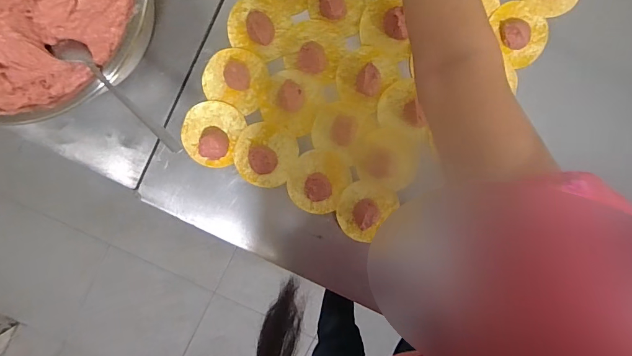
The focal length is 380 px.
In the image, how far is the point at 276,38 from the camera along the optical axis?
48.5 cm

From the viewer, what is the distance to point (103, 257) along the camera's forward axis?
1.34m

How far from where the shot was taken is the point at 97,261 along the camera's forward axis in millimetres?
1336

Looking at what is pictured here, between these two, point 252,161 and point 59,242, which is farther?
point 59,242

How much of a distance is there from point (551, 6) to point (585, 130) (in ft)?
1.00

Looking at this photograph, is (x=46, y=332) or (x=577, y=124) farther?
(x=46, y=332)

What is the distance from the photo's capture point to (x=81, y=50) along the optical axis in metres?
0.37

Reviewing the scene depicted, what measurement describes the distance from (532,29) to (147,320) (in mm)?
1443

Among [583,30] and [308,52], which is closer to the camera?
[308,52]

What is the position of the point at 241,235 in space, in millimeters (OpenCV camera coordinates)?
(-100, 77, 505)

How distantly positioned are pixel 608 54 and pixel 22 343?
1865mm

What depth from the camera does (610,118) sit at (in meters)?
0.65

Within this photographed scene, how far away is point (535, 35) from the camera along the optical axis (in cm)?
49.4

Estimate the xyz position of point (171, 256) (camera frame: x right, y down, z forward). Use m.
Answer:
(-0.521, 0.283, 1.354)

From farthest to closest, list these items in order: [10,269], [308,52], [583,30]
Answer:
[10,269]
[583,30]
[308,52]

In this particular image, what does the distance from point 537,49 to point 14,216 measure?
5.097 feet

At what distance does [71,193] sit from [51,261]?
0.26 metres

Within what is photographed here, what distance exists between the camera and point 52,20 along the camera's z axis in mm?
359

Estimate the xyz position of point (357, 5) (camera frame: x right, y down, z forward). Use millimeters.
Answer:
(53, -221, 484)

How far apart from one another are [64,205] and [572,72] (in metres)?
1.50

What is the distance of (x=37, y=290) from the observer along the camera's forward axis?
51.76 inches

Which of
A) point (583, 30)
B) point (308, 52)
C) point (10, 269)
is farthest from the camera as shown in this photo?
point (10, 269)

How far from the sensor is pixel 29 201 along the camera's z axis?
127.4 centimetres
